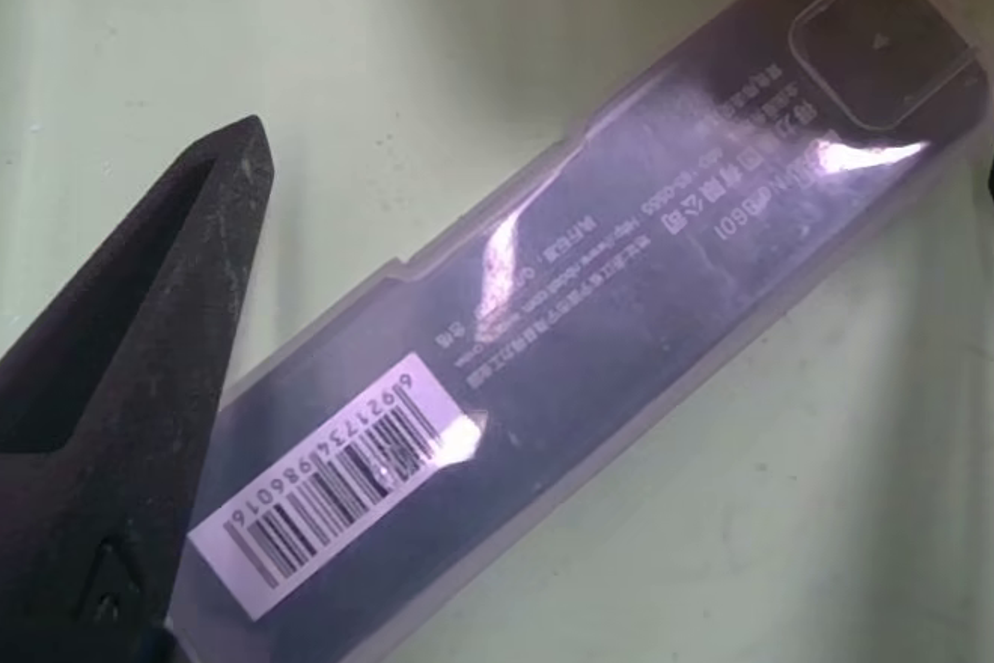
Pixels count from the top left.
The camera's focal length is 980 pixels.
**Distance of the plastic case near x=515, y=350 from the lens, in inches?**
4.7

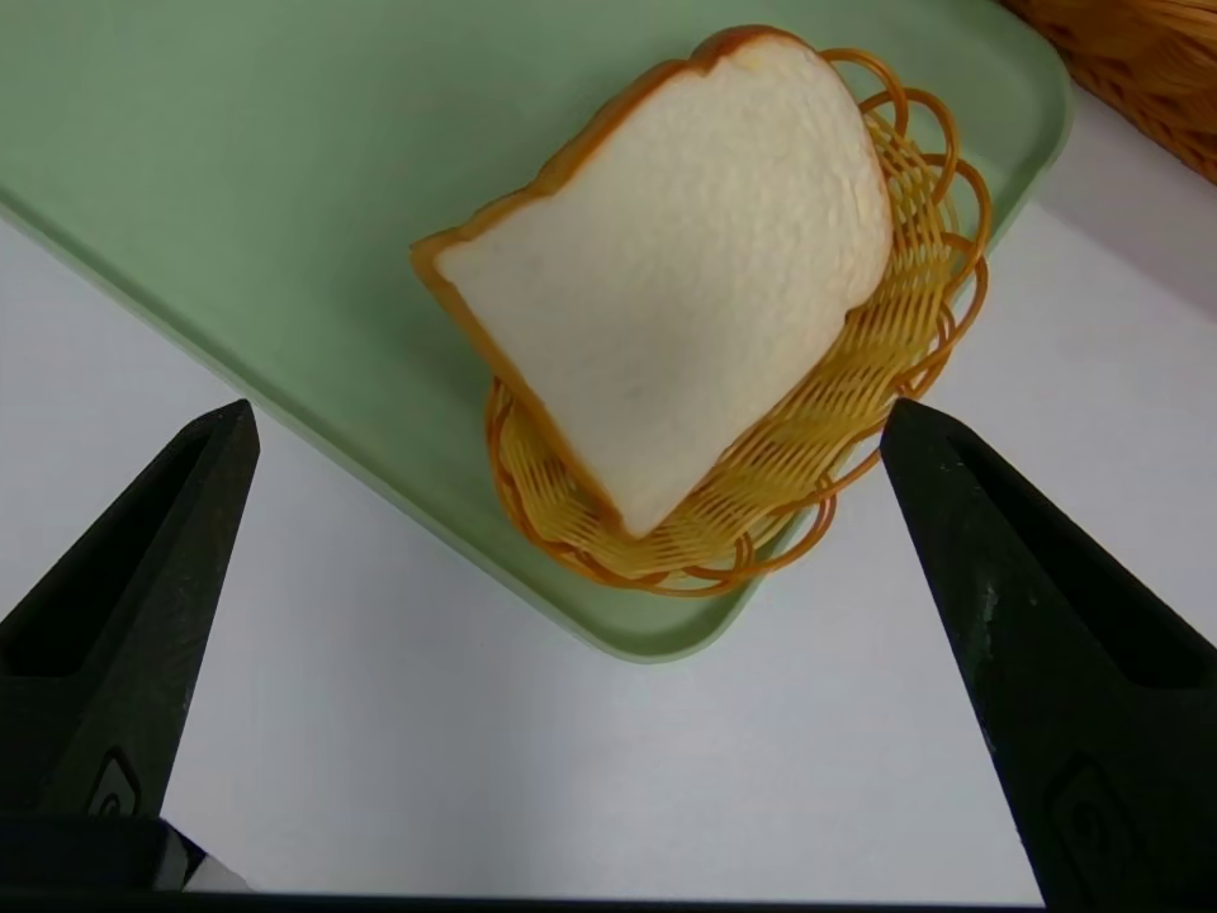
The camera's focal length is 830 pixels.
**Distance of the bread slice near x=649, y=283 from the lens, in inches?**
9.0

